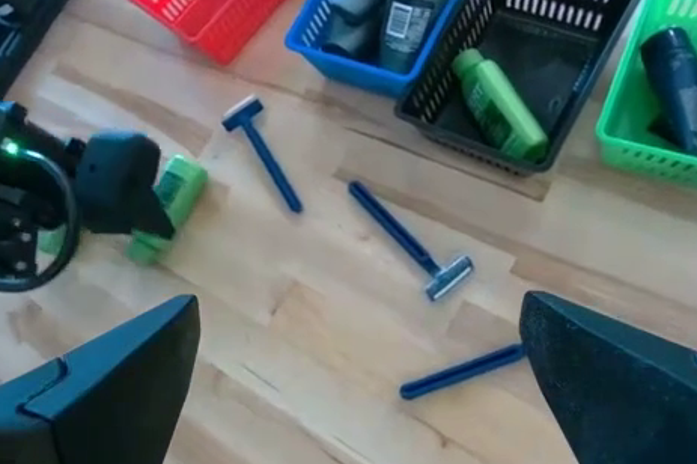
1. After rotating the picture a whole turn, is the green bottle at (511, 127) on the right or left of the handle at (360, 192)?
Right
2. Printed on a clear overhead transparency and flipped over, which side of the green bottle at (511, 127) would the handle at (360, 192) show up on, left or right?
Right
